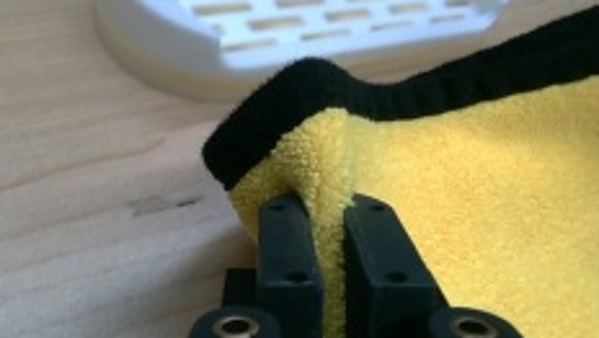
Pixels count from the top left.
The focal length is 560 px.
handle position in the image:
Not in this picture
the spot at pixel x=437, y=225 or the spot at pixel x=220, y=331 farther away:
The spot at pixel x=437, y=225
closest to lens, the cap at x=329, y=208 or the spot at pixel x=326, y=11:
Not in the image
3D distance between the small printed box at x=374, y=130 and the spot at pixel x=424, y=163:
Small printed box not visible
